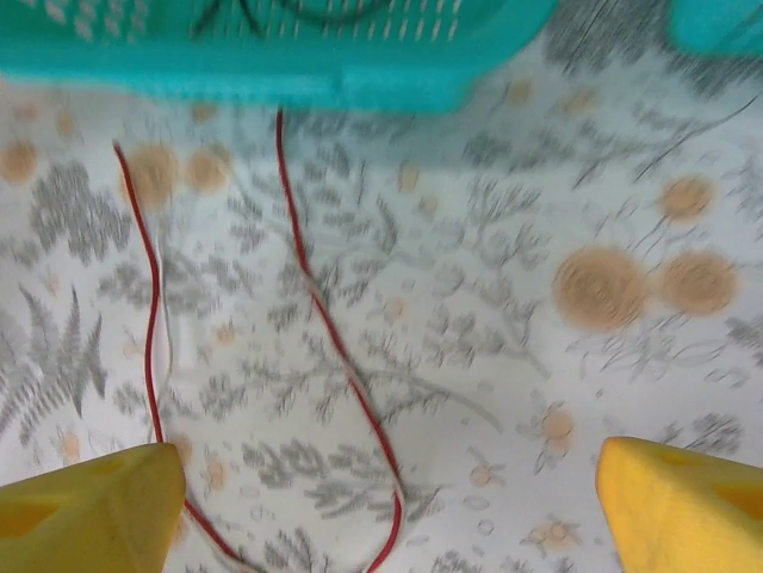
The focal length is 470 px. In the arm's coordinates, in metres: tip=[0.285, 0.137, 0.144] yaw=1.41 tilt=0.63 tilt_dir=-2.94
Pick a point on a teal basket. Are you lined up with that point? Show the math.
Teal basket: pixel (414, 56)
Where the gripper would land, going straight down: (458, 398)
Gap right in the picture ≈ 0.002 m
Gap up in the picture ≈ 0.108 m
Picture right, in the arm's axes = (cos(yaw), sin(yaw)) = (cos(1.41), sin(1.41)) = (0.160, 0.987)
Picture up, in the arm's axes = (-sin(yaw), cos(yaw)) = (-0.987, 0.160)
Move = gap right × picture right + gap up × picture up = 0.002 × (0.160, 0.987) + 0.108 × (-0.987, 0.160) = (-0.106, 0.019) m
Target = tip + move = (0.285, 0.137) + (-0.106, 0.019) = (0.179, 0.156) m
Distance to move = √((-0.106)² + 0.019²) = 0.108 m
Lined up (within 0.02 m)? 0.108 ≥ 0.02, so no
